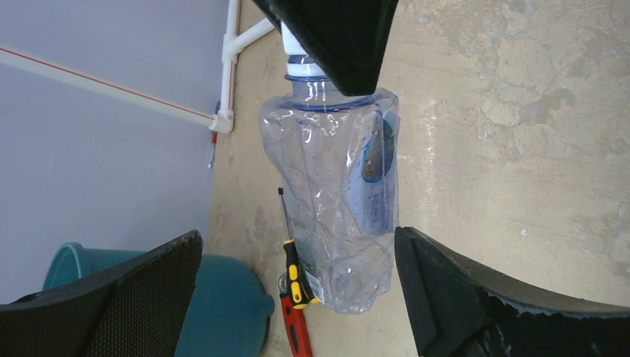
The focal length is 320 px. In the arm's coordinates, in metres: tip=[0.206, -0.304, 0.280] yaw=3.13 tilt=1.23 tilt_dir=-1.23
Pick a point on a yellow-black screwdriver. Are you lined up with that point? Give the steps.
Yellow-black screwdriver: pixel (296, 275)
Going straight down, the gripper lands at: (486, 248)
Gap right in the image ≈ -0.258 m
Gap up in the image ≈ -0.035 m
Image right, in the arm's axes = (cos(yaw), sin(yaw)) = (cos(3.13), sin(3.13)) = (-1.000, 0.012)
Image up, in the arm's axes = (-sin(yaw), cos(yaw)) = (-0.012, -1.000)
Move = gap right * image right + gap up * image up = -0.258 * (-1.000, 0.012) + (-0.035) * (-0.012, -1.000) = (0.258, 0.032) m
Target = tip + move = (0.206, -0.304) + (0.258, 0.032) = (0.464, -0.272) m
Length of the move = sqrt(0.258^2 + 0.032^2) = 0.260 m
Lined up (within 0.02 m)? 0.260 >= 0.02, so no
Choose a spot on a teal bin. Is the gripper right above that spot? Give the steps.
Teal bin: pixel (215, 312)
Going straight down, the gripper lands at: (486, 248)
Gap right in the image ≈ -0.322 m
Gap up in the image ≈ -0.085 m
Image right, in the arm's axes = (cos(yaw), sin(yaw)) = (cos(3.13), sin(3.13)) = (-1.000, 0.012)
Image up, in the arm's axes = (-sin(yaw), cos(yaw)) = (-0.012, -1.000)
Move = gap right * image right + gap up * image up = -0.322 * (-1.000, 0.012) + (-0.085) * (-0.012, -1.000) = (0.323, 0.081) m
Target = tip + move = (0.206, -0.304) + (0.323, 0.081) = (0.529, -0.223) m
Length of the move = sqrt(0.323^2 + 0.081^2) = 0.333 m
Lined up (within 0.02 m)? 0.333 >= 0.02, so no
